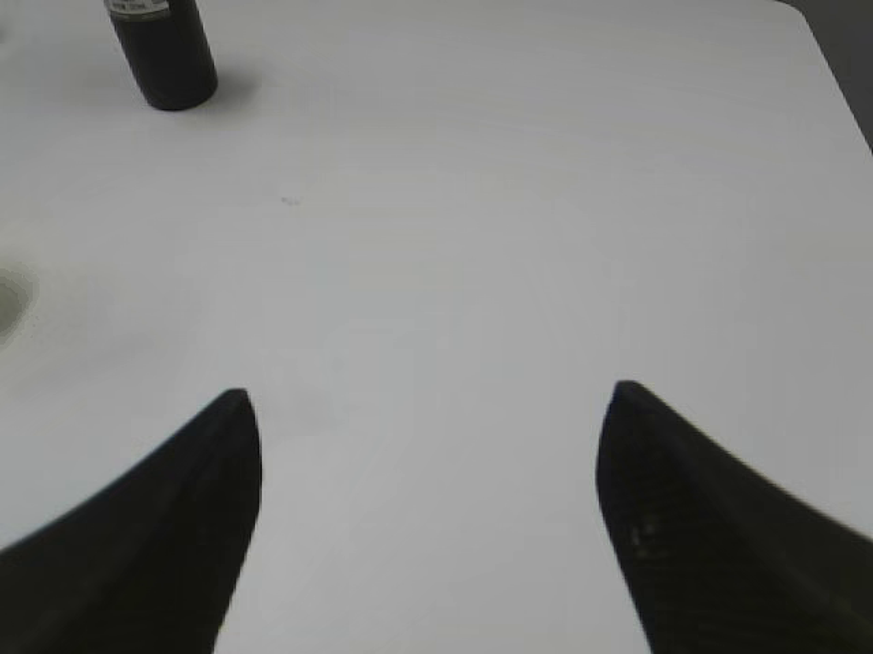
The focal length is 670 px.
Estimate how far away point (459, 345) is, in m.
0.376
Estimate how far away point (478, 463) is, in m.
0.332
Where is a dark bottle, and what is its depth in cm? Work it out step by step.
Pixel: (165, 52)
Edge pixels: (127, 61), (205, 35)
Size in the image = √((205 - 127)² + (61 - 35)²) = 82 px
Actual size ≈ 5.7 cm
Depth = focal length × actual size / size in the image = 670 × 5.7 / 82 = 46.6 cm
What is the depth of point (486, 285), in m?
0.402
